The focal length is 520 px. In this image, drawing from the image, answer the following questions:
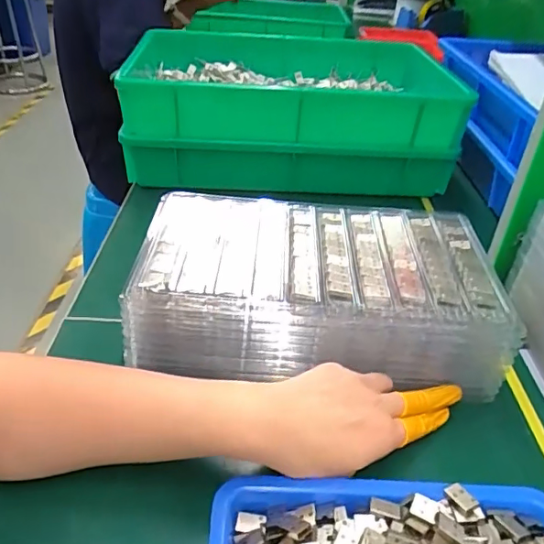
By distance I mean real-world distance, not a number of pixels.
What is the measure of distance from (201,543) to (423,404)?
0.594 feet

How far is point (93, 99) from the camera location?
3.678 ft

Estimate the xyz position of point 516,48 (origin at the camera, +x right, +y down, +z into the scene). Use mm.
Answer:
(376, -344, 799)

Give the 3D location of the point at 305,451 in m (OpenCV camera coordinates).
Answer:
(0.021, 0.110, 0.317)

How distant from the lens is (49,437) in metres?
0.322

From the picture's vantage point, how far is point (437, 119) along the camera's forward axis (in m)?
0.621

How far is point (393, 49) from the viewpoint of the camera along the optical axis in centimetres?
79.5

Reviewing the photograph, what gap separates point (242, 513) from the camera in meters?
0.319

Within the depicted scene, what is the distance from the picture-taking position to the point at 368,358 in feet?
1.318

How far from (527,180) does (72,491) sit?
48.6cm

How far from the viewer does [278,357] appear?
1.325 feet

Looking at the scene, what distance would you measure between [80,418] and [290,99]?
0.433 meters

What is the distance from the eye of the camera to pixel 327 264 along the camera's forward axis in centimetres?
42.9

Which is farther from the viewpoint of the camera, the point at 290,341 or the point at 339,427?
the point at 290,341

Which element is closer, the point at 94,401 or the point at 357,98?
the point at 94,401

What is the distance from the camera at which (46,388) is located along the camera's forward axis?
31.7cm

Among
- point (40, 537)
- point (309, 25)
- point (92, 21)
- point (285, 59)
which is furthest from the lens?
point (309, 25)

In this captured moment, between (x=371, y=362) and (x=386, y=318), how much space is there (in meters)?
0.040

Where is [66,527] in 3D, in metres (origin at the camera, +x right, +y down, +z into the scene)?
(-0.127, 0.158, 0.318)

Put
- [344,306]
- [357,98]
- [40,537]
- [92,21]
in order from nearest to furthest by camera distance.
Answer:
[40,537] → [344,306] → [357,98] → [92,21]

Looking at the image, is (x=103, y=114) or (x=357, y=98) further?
(x=103, y=114)

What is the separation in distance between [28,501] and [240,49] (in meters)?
0.713

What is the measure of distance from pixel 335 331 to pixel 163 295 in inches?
5.15
